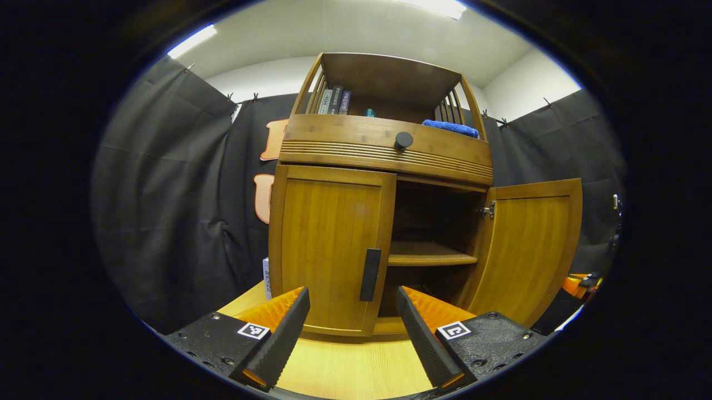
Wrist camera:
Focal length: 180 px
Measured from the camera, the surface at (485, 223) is 37.4 centimetres away.
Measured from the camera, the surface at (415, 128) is 38.8 centimetres away.
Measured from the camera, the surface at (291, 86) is 96.9 centimetres away.
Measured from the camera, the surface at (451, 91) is 60.1 centimetres away.
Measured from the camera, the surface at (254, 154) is 92.4 centimetres away.
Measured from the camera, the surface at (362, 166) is 38.5 centimetres away.
